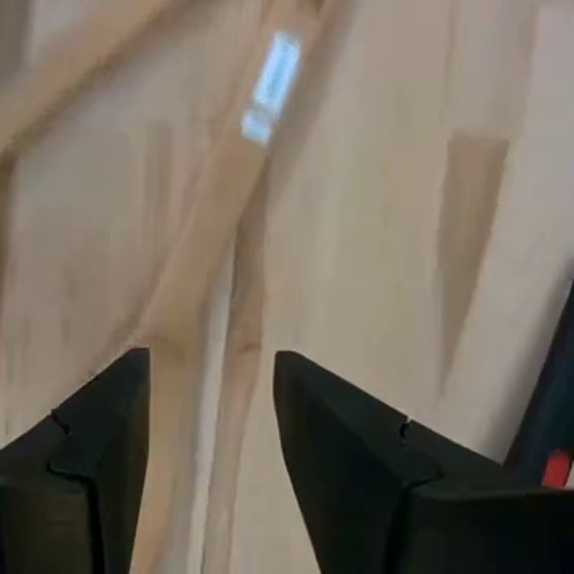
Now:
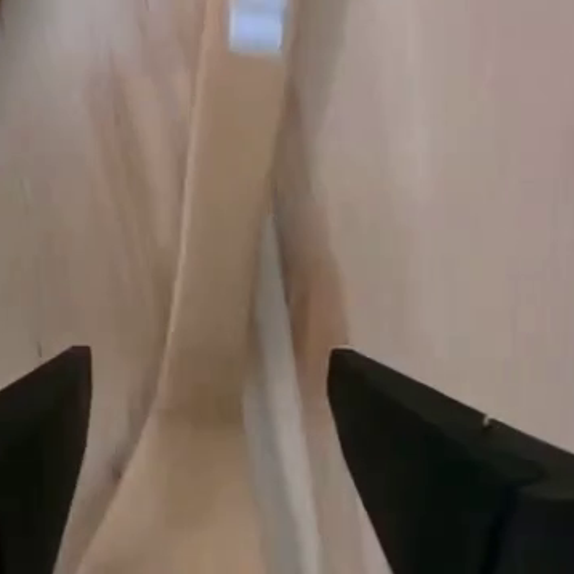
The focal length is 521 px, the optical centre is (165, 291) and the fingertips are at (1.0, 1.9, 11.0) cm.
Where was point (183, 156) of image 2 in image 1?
[193, 189]
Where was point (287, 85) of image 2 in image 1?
[264, 164]
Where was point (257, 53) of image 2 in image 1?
[253, 139]
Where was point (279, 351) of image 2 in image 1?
[219, 321]
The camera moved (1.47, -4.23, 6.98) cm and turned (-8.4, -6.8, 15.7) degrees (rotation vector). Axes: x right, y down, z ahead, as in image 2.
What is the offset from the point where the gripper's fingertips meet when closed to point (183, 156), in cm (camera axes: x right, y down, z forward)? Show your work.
In image 1: (193, 189)
Lens distortion: small
Corrected for the turn = (193, 189) rotated by (8.4, 6.8, -15.7) degrees = (216, 93)
Parallax in y = 93 - 156 = -63 px
Pixels from centre = 93 - 291 = -198 px
Depth = (focal length · move down - pixels from centre · move ahead) / parallax = (521 · (-4.23) - (-198) · 6.98) / (-63) = (-2203.83 - (-1382.04)) / (-63) = -821.79 / (-63) = 13.0 cm
Right of the camera = (x - centre x) · depth / focal length = (183 - 165) · 13.0 / 521 = 0.4 cm
Down from the camera = (y - centre y) · depth / focal length = (156 - 291) · 13.0 / 521 = -3.4 cm
Offset = (right, down, depth) - fingertips = (0.4, -3.4, 13.0) - (1.0, 1.9, 11.0) = (-0.6, -5.3, 2.0) cm
Is that point where the fingertips would close? no
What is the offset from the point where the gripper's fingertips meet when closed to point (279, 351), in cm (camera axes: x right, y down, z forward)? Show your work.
In image 1: (219, 321)
Lens distortion: small
Corrected for the turn = (219, 321) rotated by (8.4, 6.8, -15.7) degrees = (278, 220)
Parallax in y = 220 - 351 = -131 px
Pixels from centre = 220 - 291 = -71 px
Depth = (focal length · move down - pixels from centre · move ahead) / parallax = (521 · (-4.23) - (-71) · 6.98) / (-131) = (-2203.83 - (-495.58)) / (-131) = -1708.25 / (-131) = 13.0 cm
Right of the camera = (x - centre x) · depth / focal length = (279 - 165) · 13.0 / 521 = 2.8 cm
Down from the camera = (y - centre y) · depth / focal length = (351 - 291) · 13.0 / 521 = 1.5 cm
Offset = (right, down, depth) - fingertips = (2.8, 1.5, 13.0) - (1.0, 1.9, 11.0) = (1.8, -0.4, 2.0) cm
Is that point where the fingertips would close? no
